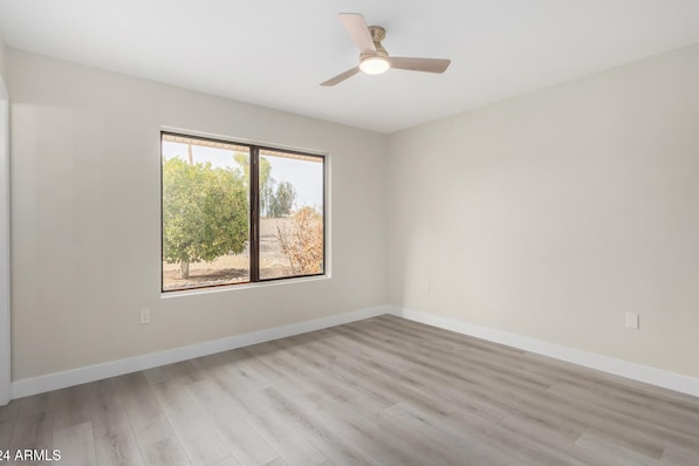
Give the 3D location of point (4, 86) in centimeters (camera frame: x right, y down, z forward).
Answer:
(-228, -97, 234)

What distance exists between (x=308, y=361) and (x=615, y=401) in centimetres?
234

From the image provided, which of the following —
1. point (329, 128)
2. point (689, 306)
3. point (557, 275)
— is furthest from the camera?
point (329, 128)

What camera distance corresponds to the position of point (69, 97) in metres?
2.73

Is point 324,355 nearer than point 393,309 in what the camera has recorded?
Yes

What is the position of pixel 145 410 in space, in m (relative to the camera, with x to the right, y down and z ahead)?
(-1.35, 1.18, 2.39)

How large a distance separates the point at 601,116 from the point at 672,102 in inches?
17.7

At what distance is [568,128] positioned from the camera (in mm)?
3154

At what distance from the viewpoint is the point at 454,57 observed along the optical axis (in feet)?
8.83

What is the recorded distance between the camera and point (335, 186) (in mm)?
4388

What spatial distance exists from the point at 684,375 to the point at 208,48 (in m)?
4.19

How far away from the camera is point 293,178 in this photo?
4188mm

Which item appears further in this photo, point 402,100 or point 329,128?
point 329,128

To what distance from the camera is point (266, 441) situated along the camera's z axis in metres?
2.05

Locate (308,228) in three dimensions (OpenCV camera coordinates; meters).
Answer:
(-0.50, -0.05, 4.33)

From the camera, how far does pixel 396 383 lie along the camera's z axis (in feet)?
9.13

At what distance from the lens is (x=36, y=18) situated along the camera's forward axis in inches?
86.1

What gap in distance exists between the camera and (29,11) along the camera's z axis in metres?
2.12

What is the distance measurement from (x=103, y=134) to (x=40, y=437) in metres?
2.14

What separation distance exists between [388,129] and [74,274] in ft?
12.0

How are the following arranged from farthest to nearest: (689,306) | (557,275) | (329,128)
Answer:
(329,128)
(557,275)
(689,306)

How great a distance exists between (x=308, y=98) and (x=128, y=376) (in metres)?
2.94
